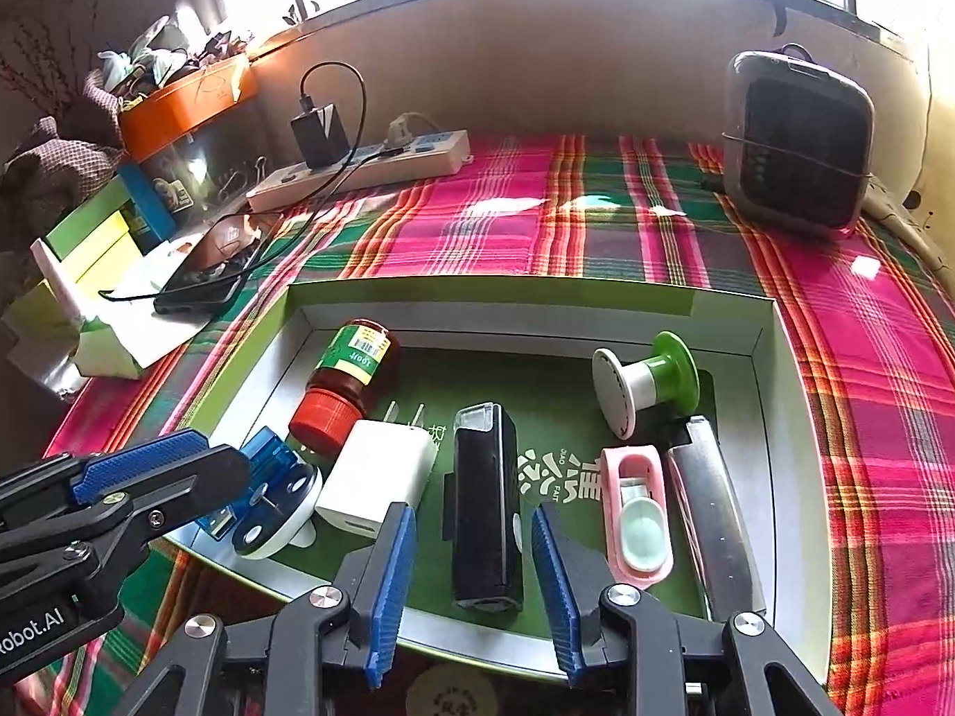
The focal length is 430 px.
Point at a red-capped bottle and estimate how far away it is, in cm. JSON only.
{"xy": [354, 370], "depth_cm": 16.7}
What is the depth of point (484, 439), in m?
0.137
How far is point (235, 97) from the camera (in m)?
0.413
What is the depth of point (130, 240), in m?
0.410
